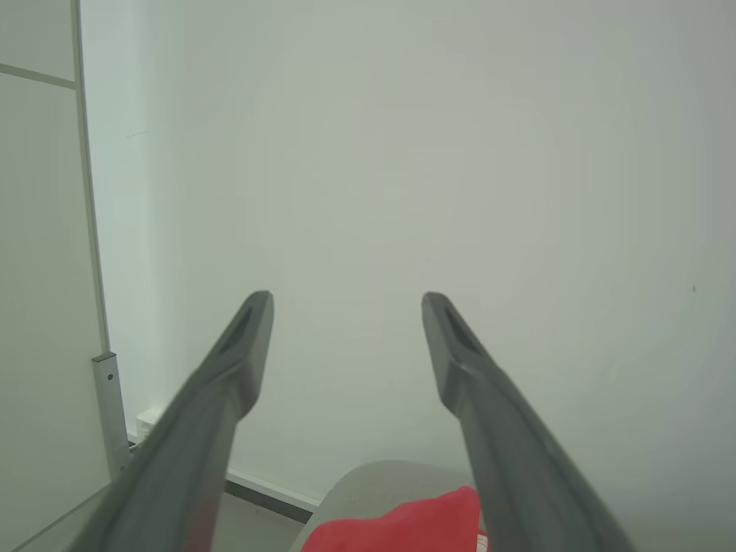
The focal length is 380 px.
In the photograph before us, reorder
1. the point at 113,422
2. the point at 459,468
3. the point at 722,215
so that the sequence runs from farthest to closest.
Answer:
1. the point at 113,422
2. the point at 459,468
3. the point at 722,215

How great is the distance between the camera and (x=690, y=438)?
0.52m

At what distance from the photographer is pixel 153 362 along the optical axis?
0.86 m

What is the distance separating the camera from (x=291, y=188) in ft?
2.29

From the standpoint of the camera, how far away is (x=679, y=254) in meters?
0.52

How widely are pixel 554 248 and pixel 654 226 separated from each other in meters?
0.12

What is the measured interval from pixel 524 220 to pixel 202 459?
0.59 metres

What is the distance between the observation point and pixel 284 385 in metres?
0.74

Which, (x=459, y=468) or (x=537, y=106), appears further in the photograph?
(x=459, y=468)

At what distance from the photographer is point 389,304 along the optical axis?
65.3 centimetres

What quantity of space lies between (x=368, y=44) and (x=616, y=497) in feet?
2.68

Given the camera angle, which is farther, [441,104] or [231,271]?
[231,271]

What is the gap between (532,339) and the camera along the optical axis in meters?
0.58

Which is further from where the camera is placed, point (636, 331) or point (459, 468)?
point (459, 468)

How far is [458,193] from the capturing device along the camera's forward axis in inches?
23.77

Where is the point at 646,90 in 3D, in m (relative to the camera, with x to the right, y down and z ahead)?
(0.369, -0.247, 0.516)

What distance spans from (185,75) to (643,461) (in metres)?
1.07

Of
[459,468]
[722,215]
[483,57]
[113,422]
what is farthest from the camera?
[113,422]

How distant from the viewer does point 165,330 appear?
2.750ft

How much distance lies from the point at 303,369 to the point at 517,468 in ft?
2.27

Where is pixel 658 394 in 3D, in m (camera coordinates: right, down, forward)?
(0.407, 0.167, 0.534)

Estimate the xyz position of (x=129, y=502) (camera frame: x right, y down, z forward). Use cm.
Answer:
(-3.6, 3.4, 4.9)

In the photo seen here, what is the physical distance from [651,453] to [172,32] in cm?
116.0
